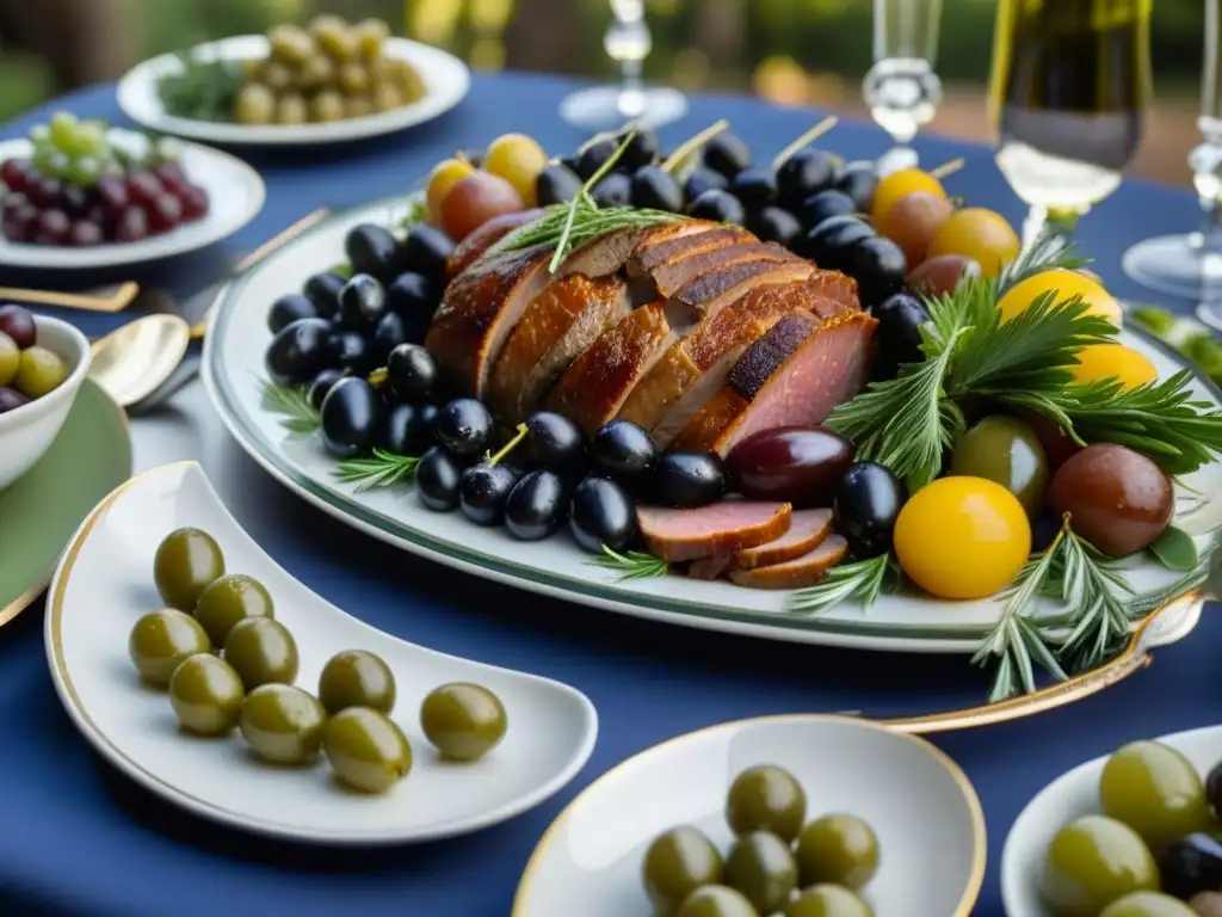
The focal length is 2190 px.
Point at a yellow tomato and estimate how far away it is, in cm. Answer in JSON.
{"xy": [963, 539], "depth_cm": 64.7}
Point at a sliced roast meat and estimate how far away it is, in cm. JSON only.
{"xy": [711, 528], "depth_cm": 67.4}
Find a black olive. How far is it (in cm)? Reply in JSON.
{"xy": [868, 508], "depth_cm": 67.1}
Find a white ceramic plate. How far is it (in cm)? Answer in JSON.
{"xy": [319, 633], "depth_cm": 65.2}
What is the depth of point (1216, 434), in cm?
68.8
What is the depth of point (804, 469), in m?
0.688
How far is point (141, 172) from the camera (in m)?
0.989
